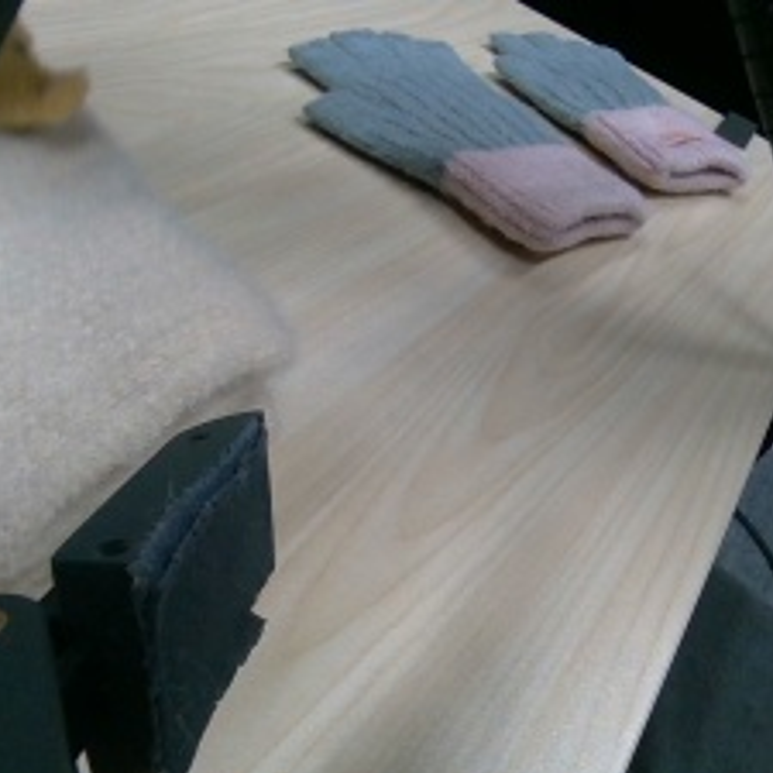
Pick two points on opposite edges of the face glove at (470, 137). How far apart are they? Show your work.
Real size ≈ 16.3 cm
Endpoints: (306, 42), (630, 229)
Size in pixels = √((630 - 306)² + (229 - 42)²) = 374 px
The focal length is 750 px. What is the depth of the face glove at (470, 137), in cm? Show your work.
Distance from the camera = focal length · real size / size in pixels = 750 · 16.3 / 374 = 32.7 cm
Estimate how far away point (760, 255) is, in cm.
34.0
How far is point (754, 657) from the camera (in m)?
0.323
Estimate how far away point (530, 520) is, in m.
0.191
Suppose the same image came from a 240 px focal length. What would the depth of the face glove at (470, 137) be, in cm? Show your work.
Distance from the camera = focal length · real size / size in pixels = 240 · 16.3 / 374 = 10.5 cm
